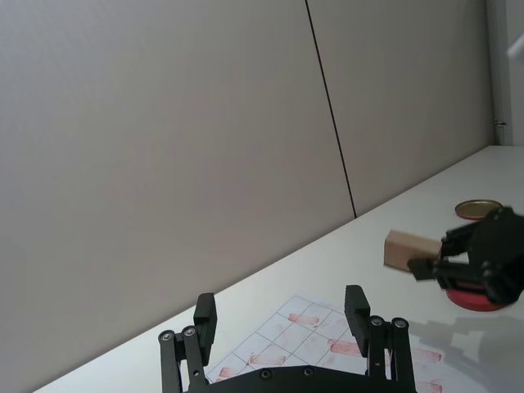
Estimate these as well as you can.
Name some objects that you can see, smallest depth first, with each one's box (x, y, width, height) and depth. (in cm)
red round lid: [445, 290, 63, 22], 33.5 cm
white paper grid: [206, 296, 238, 97], 36.6 cm
gold jar lid: [455, 199, 48, 21], 51.6 cm

